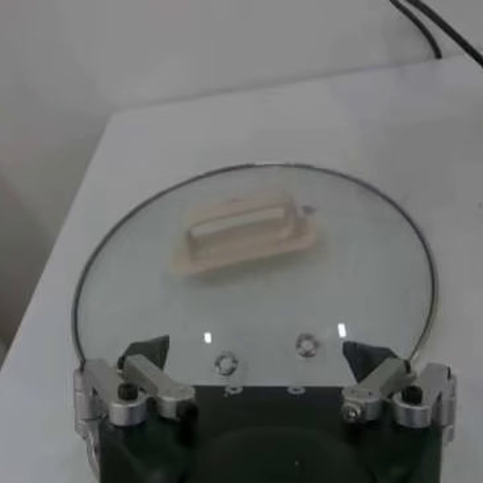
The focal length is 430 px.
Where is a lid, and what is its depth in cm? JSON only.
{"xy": [268, 264], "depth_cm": 34.2}
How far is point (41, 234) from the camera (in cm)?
74.7
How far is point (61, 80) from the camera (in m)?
0.576
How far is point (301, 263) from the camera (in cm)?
34.0
